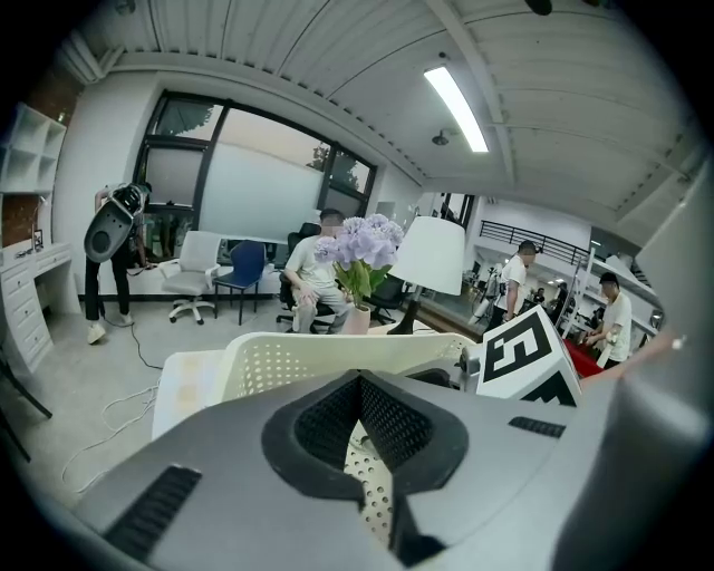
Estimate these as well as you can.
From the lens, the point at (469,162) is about 212 centimetres away.
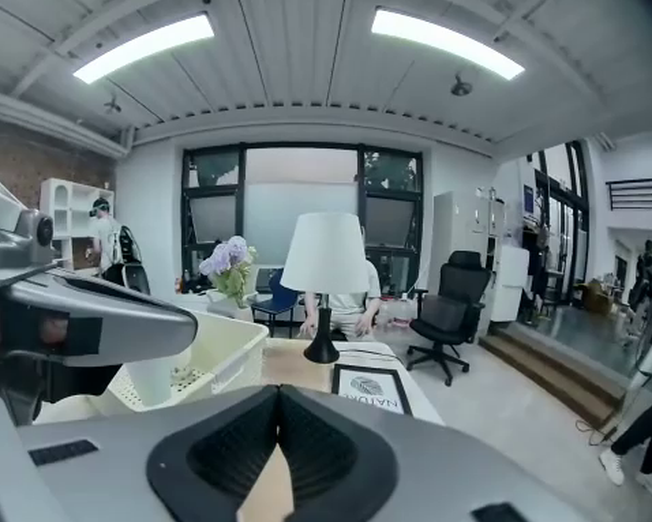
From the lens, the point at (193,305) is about 229 centimetres away.
